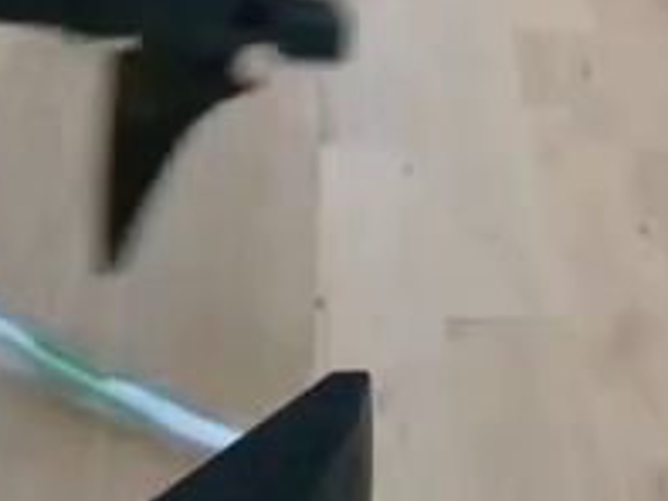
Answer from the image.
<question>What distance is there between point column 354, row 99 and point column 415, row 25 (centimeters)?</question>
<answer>7.1 cm.</answer>
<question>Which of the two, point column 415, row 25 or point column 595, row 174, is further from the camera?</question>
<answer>Point column 415, row 25.</answer>
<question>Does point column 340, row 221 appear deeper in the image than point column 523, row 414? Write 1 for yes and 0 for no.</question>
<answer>1</answer>
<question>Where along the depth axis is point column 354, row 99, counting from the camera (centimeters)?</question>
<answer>49.4 cm.</answer>
